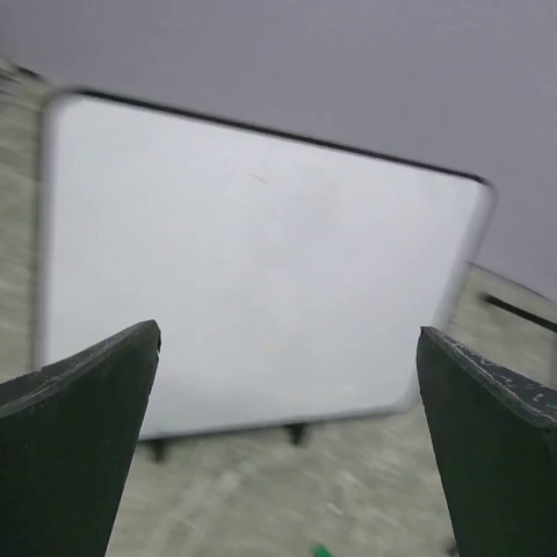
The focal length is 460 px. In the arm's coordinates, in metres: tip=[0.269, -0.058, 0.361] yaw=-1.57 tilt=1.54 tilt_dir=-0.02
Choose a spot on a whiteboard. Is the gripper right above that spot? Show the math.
Whiteboard: at (289, 260)
Going straight down, the gripper lands at: (105, 513)
Offset right in the image ≈ 0.085 m
Offset up in the image ≈ 0.198 m
Image right, in the arm's axes = (cos(yaw), sin(yaw)) = (cos(-1.57), sin(-1.57)) = (0.001, -1.000)
Image up, in the arm's axes = (-sin(yaw), cos(yaw)) = (1.000, 0.001)
Move = offset right × image right + offset up × image up = 0.085 × (0.001, -1.000) + 0.198 × (1.000, 0.001) = (0.198, -0.085) m
New position = tip + move = (0.269, -0.058) + (0.198, -0.085) = (0.467, -0.143) m
Distance to move = √(0.198² + (-0.085)²) = 0.215 m
Lined up (within 0.02 m)? 0.215 ≥ 0.02, so no
